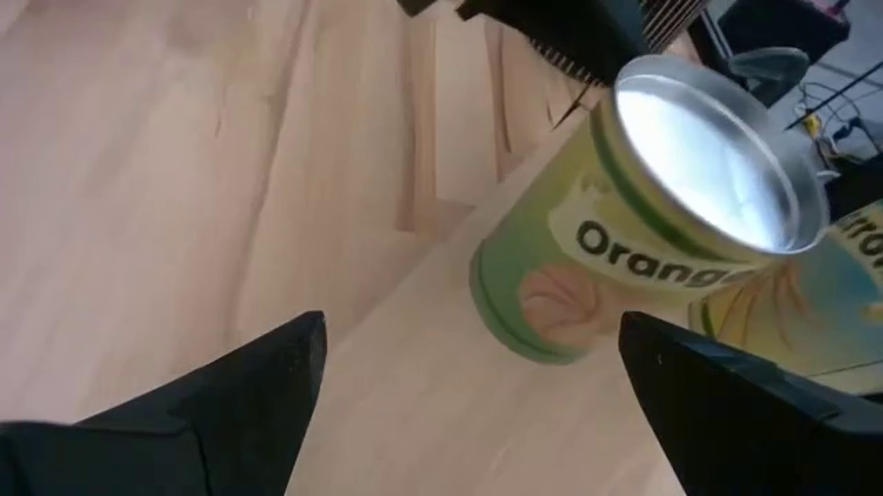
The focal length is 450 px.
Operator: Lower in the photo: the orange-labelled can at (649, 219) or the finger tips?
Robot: The finger tips.
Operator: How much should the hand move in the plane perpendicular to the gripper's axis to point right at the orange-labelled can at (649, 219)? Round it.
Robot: 4 centimetres to the right and 2 centimetres up.
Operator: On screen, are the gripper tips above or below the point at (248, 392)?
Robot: Above.
